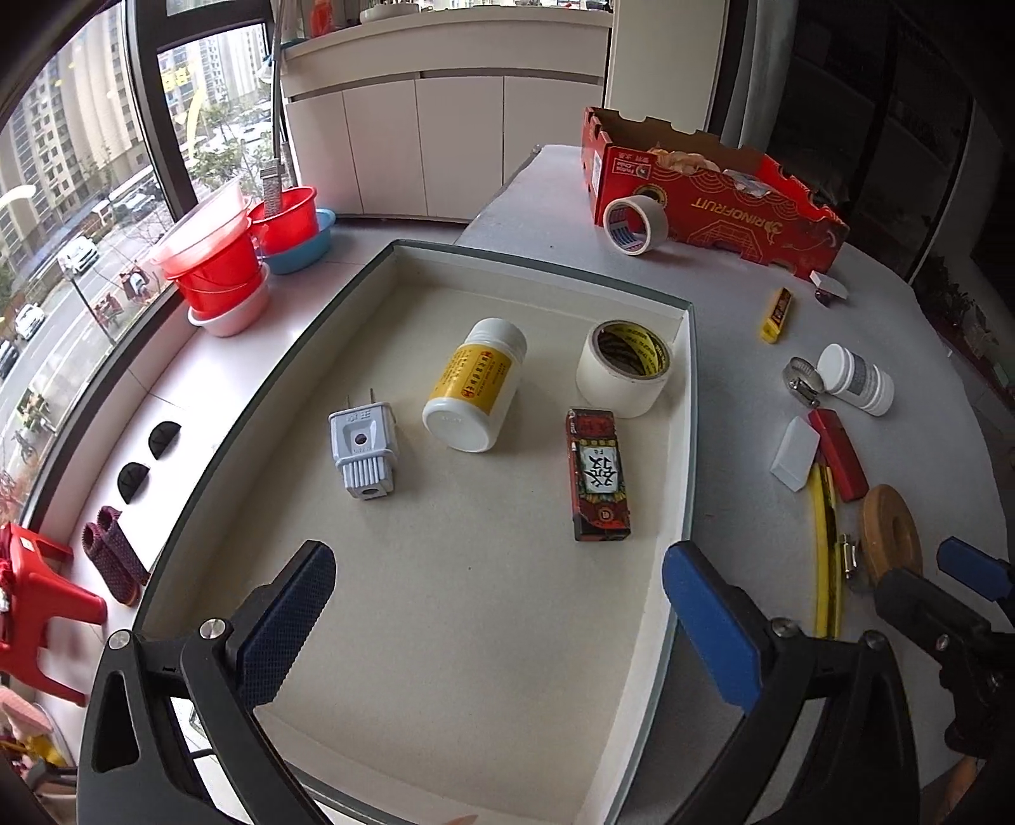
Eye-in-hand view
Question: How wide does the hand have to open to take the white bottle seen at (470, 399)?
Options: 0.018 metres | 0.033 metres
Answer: 0.033 metres

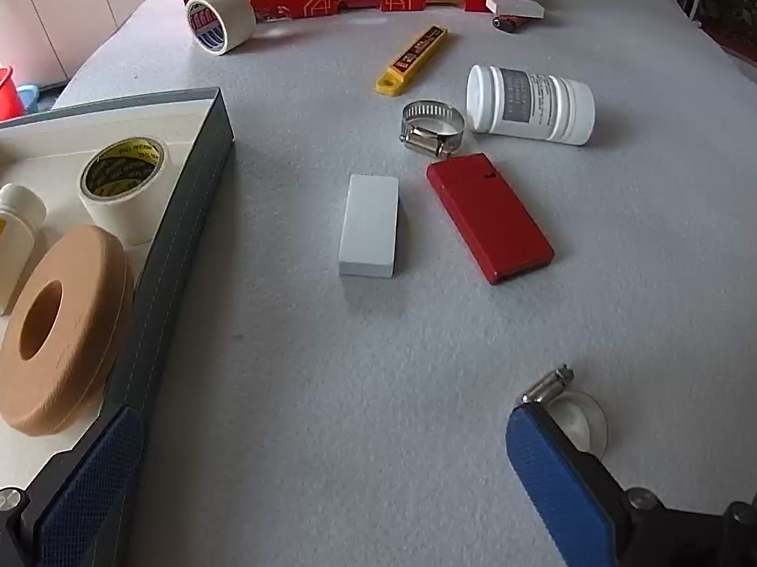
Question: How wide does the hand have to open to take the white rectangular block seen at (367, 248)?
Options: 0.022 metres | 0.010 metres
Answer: 0.022 metres

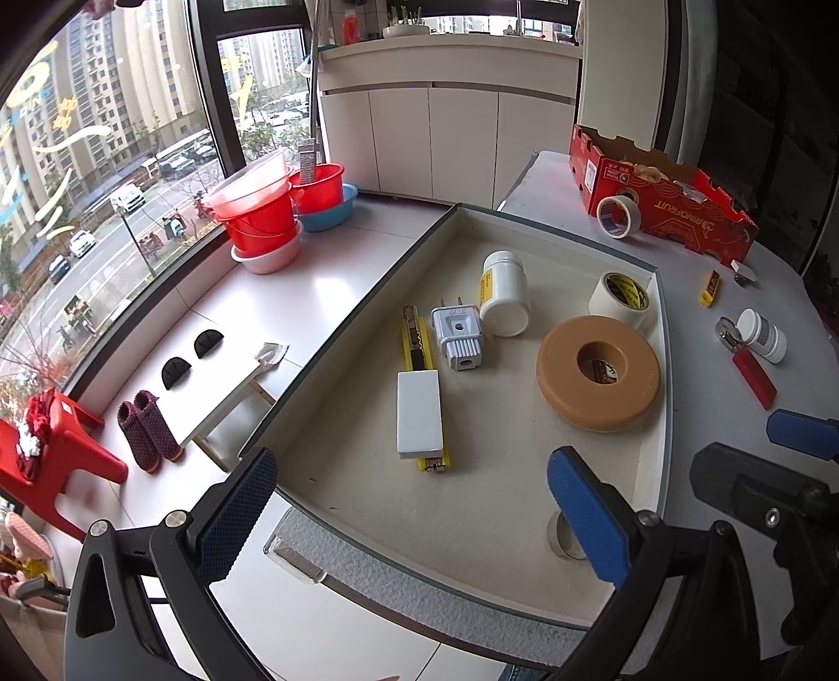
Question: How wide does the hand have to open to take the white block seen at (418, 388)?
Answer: 0.023 metres.

